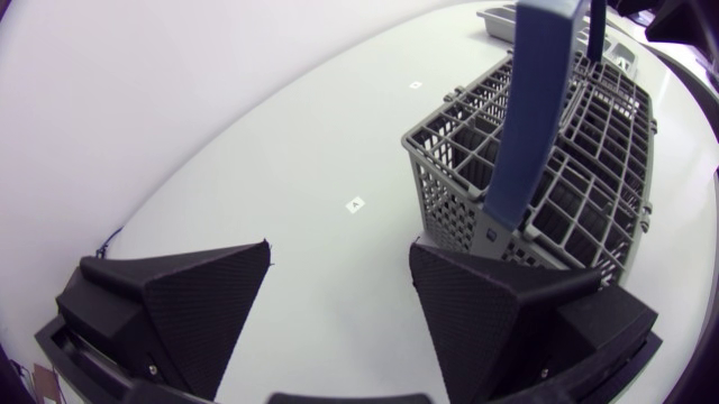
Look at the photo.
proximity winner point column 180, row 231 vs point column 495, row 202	Point column 495, row 202.
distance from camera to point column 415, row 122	329 millimeters.
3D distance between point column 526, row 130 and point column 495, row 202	44 millimeters.
